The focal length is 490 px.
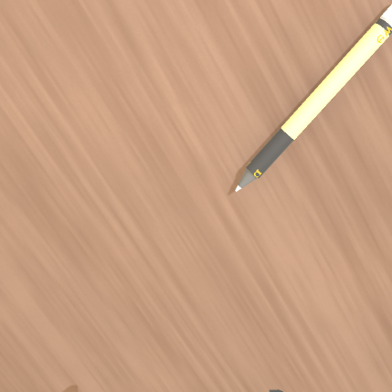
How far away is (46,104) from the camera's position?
0.209 metres

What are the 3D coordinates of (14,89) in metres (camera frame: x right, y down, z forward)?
(-0.076, -0.045, 0.207)

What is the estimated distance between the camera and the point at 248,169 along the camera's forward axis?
0.210 meters

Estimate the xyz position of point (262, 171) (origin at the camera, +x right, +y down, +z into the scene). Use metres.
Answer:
(0.029, -0.011, 0.210)

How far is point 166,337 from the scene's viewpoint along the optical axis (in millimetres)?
243

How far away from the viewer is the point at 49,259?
0.755 ft

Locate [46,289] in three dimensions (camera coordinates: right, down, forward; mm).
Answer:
(-71, 45, 235)

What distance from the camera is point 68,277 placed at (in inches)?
9.17

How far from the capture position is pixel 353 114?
0.209 meters

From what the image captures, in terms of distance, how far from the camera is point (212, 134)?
212mm

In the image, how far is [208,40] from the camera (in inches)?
7.90

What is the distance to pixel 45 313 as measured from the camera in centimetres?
23.9
